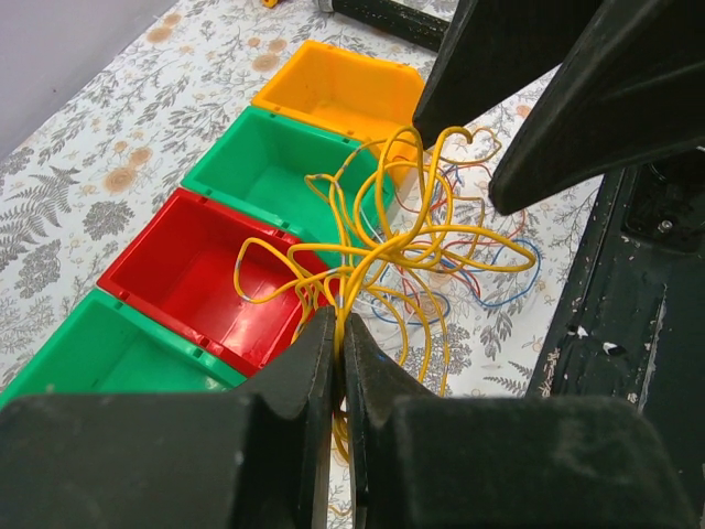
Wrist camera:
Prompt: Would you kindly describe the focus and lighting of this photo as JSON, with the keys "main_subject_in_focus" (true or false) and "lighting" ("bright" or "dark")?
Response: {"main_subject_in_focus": true, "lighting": "bright"}

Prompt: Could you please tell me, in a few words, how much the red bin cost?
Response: Sorry, the photo can't show that.

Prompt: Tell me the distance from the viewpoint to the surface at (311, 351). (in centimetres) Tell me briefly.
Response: From the viewpoint of this photo, the surface at (311, 351) is 10.4 cm away.

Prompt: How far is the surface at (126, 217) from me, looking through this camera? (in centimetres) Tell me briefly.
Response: The surface at (126, 217) has a depth from the camera of 50.9 cm.

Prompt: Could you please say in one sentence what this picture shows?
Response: A black gripper holds a bundle of yellow wires above a floral-patterned surface, with a row of green, red and yellow-orange plastic bins and some loose red and blue wires behind it.

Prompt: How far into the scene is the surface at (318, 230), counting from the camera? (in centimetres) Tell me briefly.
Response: Along the camera's viewing axis, the surface at (318, 230) is 47.3 cm out.

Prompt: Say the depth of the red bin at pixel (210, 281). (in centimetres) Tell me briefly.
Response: Measured from the camera, the red bin at pixel (210, 281) is 45.6 cm away.

